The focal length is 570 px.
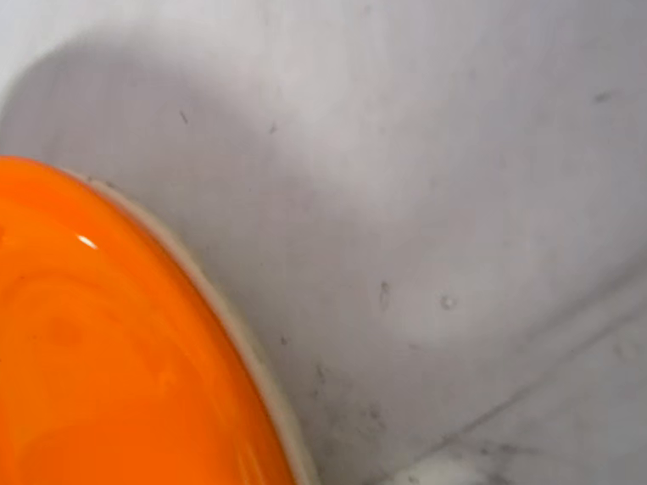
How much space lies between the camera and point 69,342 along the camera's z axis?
12.9 cm

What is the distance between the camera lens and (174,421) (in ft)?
0.372

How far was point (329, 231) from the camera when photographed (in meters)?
0.103

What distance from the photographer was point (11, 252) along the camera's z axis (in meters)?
0.130

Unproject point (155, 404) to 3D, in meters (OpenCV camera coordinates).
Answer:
(-0.036, 0.032, 0.116)

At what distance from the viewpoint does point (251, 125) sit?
0.111m

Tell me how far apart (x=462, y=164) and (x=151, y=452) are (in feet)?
0.281

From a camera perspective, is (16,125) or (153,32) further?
(16,125)

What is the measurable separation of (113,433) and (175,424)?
24 mm

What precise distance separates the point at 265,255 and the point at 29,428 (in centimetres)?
9.1

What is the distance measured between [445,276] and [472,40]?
0.032 metres

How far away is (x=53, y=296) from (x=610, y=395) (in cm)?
11.4

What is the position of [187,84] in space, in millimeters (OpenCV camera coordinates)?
(-28, -30, 119)

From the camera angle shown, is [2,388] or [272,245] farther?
[2,388]

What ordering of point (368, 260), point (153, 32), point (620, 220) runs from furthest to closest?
point (153, 32)
point (368, 260)
point (620, 220)

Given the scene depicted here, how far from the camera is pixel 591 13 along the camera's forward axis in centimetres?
7.9

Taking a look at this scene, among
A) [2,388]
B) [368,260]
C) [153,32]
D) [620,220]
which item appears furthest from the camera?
[2,388]

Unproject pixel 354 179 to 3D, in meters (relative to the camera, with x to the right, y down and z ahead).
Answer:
(0.005, -0.010, 0.100)

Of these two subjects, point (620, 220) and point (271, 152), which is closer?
point (620, 220)

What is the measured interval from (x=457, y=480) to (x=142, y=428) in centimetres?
6.8

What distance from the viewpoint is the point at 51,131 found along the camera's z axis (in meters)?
0.149

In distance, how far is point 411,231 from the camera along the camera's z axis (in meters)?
0.095

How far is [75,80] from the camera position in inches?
5.53
